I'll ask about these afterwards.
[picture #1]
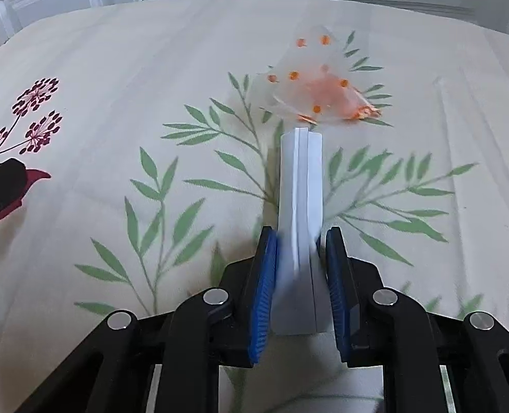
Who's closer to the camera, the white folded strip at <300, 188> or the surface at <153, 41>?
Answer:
That would be the white folded strip at <300, 188>.
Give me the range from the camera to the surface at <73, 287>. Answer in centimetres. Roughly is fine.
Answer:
About 13 cm.
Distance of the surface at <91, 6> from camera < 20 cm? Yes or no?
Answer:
No.
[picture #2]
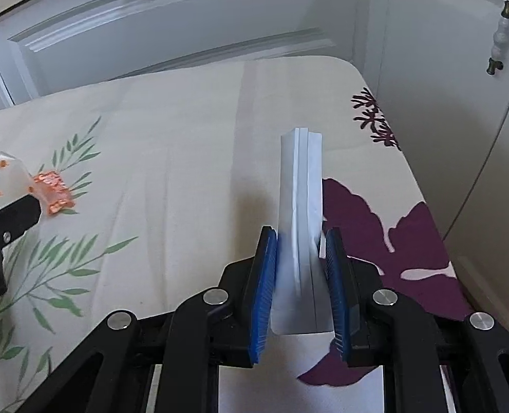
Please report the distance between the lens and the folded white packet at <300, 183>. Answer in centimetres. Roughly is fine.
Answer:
That's 13 cm.
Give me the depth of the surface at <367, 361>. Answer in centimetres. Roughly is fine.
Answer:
About 7 cm.
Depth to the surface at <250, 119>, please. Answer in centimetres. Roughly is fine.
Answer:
The surface at <250, 119> sits about 23 cm away.
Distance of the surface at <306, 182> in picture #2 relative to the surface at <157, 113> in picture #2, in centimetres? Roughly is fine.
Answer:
Estimated: 17 cm.
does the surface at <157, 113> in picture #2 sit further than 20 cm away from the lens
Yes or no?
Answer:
Yes.
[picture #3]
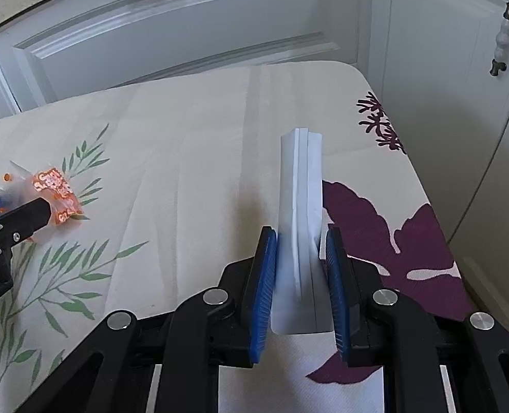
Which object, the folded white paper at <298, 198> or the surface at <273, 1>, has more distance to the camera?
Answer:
The surface at <273, 1>, it's more distant.
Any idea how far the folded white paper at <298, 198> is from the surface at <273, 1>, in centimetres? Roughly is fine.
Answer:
Best guess: 55 cm.
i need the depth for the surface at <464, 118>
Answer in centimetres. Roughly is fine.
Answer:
It's about 46 cm away.
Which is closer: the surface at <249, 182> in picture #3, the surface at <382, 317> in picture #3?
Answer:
Going with the surface at <382, 317> in picture #3.
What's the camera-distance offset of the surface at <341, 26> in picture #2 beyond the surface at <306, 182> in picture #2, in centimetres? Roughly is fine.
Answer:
47 cm, approximately.
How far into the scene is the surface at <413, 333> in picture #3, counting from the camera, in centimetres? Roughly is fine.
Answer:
It's roughly 6 cm from the lens.
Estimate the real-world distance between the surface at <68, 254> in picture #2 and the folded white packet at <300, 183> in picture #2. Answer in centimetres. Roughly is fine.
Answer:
Around 15 cm, point to point.
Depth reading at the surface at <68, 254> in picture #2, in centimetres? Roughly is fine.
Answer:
17 cm.
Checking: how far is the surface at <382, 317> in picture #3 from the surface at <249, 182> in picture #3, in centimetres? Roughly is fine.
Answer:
That's roughly 14 cm.
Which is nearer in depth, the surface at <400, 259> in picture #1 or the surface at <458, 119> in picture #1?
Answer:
That would be the surface at <400, 259> in picture #1.
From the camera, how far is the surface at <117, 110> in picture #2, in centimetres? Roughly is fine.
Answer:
I'd say 27 cm.
